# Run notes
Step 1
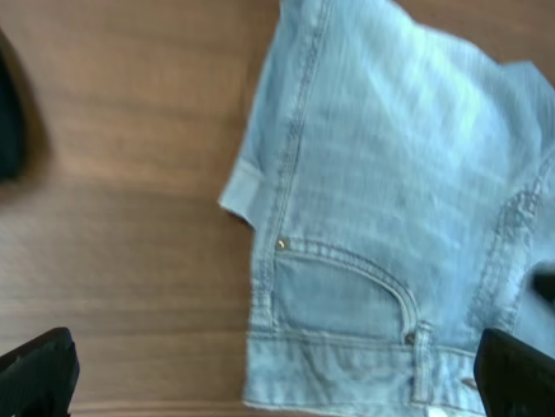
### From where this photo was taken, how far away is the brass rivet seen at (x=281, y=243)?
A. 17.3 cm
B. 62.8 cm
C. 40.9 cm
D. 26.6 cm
D

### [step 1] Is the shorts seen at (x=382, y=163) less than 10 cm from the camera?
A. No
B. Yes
A

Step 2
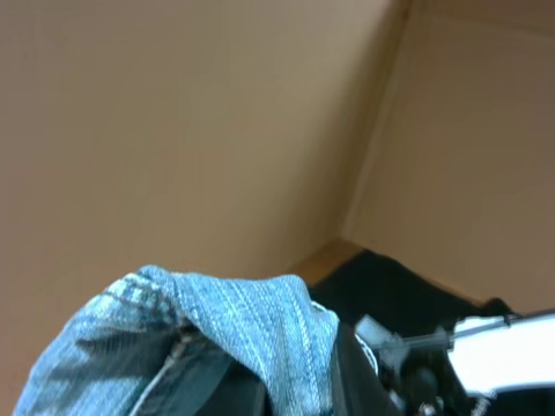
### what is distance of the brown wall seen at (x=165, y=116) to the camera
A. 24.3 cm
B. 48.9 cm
B

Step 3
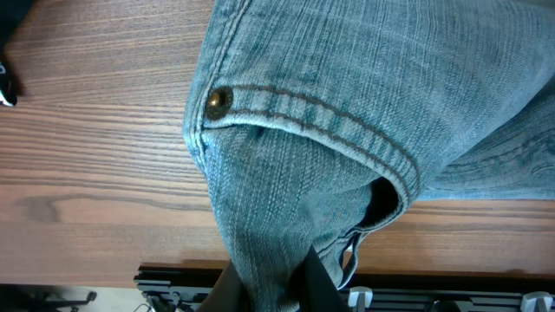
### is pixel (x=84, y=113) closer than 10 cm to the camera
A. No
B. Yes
A

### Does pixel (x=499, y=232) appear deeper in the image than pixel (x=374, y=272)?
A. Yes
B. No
B

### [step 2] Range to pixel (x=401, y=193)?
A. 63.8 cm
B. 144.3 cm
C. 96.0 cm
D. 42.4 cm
C

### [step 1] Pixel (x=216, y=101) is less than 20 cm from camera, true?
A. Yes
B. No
B

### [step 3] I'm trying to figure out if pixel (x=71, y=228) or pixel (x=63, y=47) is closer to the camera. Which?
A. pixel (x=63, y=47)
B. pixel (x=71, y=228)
A

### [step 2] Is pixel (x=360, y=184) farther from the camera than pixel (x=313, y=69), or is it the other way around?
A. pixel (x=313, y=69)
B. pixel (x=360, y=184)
B

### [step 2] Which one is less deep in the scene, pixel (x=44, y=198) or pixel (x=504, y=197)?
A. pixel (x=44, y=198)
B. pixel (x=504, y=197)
A

